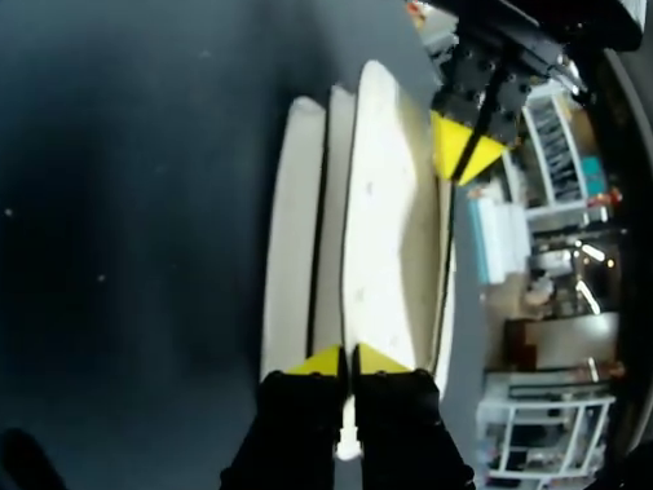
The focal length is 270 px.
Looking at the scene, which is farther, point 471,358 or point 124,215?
point 471,358

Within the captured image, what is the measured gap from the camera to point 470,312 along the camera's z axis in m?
0.39

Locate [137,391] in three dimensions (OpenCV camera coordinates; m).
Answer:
(-0.082, 0.062, 0.084)

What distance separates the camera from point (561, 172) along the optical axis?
173.0 centimetres

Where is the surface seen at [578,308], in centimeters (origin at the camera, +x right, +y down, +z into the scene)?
(376.2, 98.9, 274.8)

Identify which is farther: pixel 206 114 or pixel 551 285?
pixel 551 285

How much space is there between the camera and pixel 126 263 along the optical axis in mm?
92

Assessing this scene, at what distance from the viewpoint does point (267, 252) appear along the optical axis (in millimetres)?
145

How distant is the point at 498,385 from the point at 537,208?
204.4 cm

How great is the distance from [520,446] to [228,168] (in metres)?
4.04

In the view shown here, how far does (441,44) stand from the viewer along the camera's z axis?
2.61 meters

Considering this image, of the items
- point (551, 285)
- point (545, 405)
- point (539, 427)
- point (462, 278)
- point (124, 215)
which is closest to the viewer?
point (124, 215)

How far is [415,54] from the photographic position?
1.333 feet

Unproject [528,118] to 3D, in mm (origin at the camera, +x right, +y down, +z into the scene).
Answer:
(1878, -1203, 1869)

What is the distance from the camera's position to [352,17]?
25.9cm

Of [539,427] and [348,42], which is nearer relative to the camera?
[348,42]

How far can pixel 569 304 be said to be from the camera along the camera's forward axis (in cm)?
292.2

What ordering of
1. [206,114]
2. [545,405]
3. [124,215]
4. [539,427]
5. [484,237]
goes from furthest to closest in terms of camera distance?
[539,427] → [545,405] → [484,237] → [206,114] → [124,215]

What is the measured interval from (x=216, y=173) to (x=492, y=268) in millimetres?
1688

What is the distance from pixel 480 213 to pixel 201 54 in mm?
1660

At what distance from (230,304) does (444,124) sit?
0.484 feet

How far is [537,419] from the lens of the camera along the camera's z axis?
6.040 ft

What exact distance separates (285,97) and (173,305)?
0.15 m
